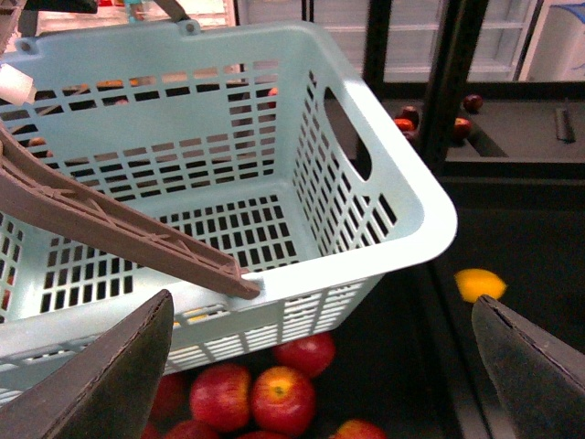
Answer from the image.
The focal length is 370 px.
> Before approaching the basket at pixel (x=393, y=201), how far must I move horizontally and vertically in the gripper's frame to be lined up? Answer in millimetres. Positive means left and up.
[-58, -38]
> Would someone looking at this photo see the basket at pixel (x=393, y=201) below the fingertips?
no
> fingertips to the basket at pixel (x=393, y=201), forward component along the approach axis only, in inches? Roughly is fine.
6
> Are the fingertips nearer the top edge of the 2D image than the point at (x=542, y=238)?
no
